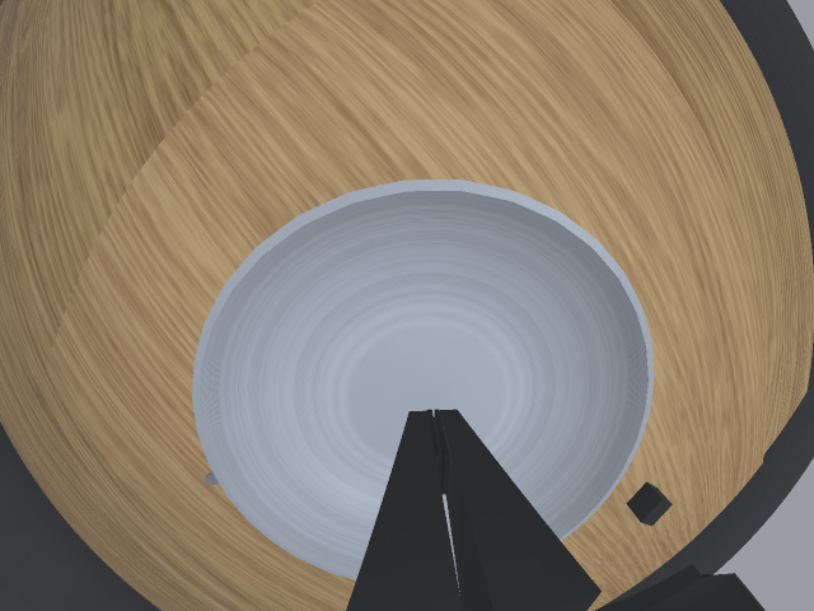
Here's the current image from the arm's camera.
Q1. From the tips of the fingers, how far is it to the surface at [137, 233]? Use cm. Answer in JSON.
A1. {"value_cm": 16.4}

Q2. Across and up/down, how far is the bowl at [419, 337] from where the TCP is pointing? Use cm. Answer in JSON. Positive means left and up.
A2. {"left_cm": 0.5, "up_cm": 3.0}

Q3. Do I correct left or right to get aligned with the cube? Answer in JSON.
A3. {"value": "right"}

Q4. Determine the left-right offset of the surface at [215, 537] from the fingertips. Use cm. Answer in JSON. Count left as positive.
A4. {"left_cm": 14.4}

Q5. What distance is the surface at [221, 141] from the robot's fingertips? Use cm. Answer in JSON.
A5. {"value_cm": 14.7}

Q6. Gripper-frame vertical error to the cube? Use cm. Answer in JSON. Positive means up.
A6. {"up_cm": -8.9}

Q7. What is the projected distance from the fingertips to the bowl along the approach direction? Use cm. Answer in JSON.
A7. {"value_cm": 1.7}

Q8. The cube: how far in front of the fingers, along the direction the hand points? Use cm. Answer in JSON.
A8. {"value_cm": 0.8}

